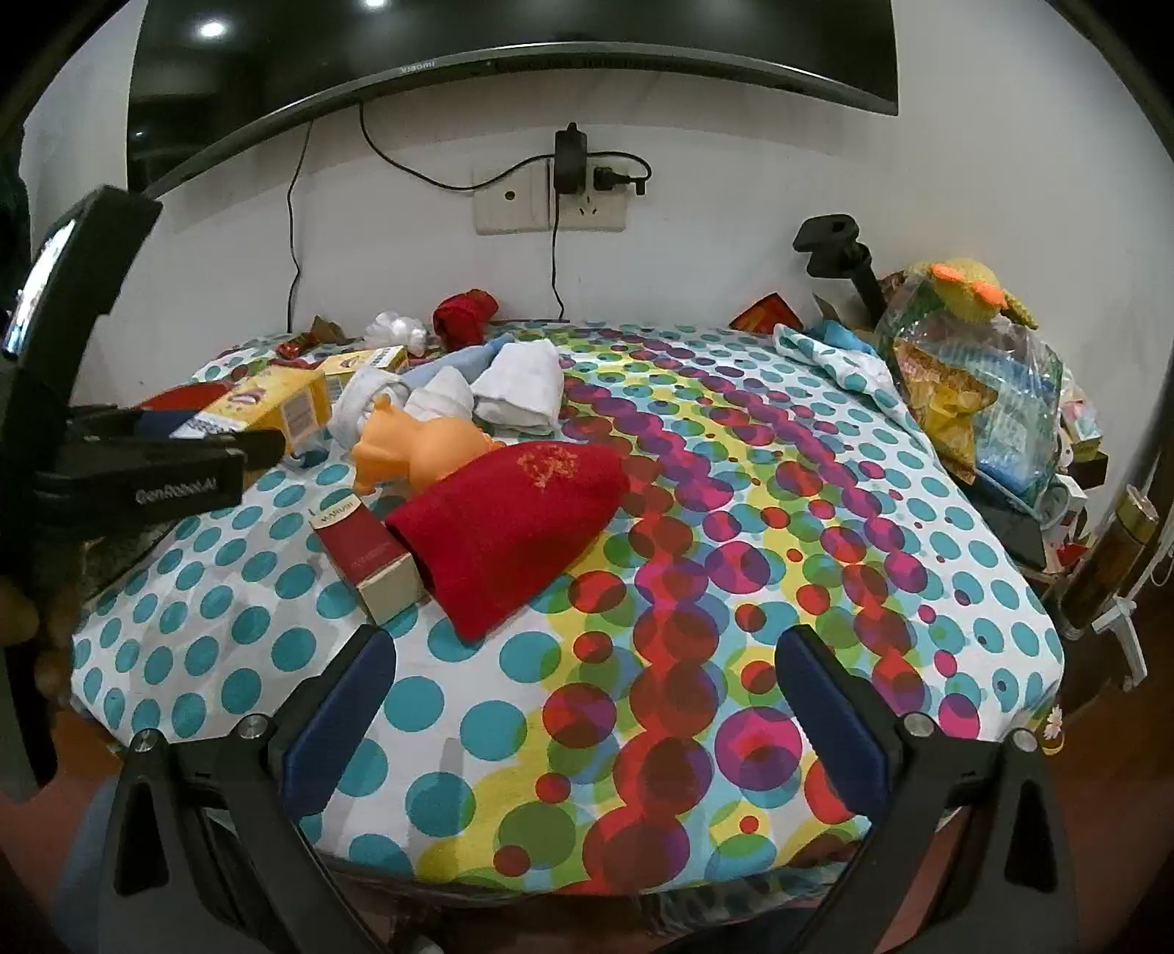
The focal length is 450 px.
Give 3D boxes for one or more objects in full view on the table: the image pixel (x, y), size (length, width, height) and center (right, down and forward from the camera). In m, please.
1. dark red small box: [385, 577], [0.060, 0.027, 0.029], [-0.101, 0.039, 0.187] m
2. red cloth: [488, 537], [0.091, 0.052, 0.046], [-0.032, 0.023, 0.194] m

